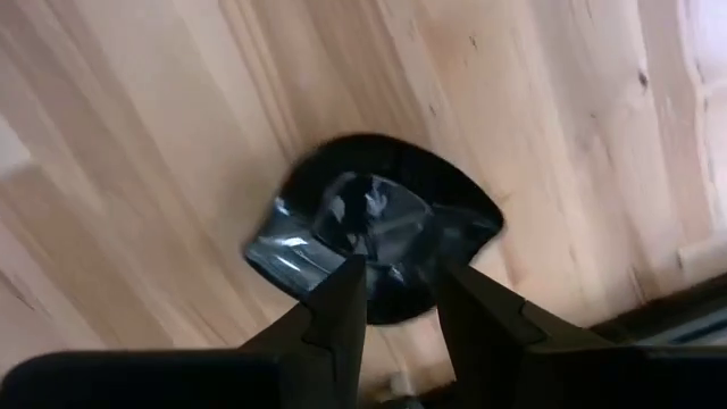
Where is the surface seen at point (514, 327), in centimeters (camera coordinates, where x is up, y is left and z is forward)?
(-2.1, -2.5, 6.2)

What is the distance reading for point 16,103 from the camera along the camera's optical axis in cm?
15.2

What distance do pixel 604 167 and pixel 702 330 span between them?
114 mm

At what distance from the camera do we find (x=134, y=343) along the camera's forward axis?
0.192m

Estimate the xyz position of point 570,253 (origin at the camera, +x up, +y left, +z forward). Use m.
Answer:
(-0.026, -0.106, 0.192)

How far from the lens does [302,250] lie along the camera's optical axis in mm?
174

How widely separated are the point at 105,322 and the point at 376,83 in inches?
7.16

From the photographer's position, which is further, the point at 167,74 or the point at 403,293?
the point at 403,293

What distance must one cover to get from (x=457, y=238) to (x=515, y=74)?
0.077 m

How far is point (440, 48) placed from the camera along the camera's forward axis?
15.5 cm

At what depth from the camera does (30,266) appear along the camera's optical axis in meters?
0.175

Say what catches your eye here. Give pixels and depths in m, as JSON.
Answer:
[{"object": "scalloped plate", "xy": [369, 240], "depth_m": 0.172}]

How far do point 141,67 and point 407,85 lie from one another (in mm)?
111

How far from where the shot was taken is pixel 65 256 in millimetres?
174

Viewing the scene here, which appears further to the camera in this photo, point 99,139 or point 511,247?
point 511,247

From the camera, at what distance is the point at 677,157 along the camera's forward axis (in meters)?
0.178

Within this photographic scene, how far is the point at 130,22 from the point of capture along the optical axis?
14.5 cm
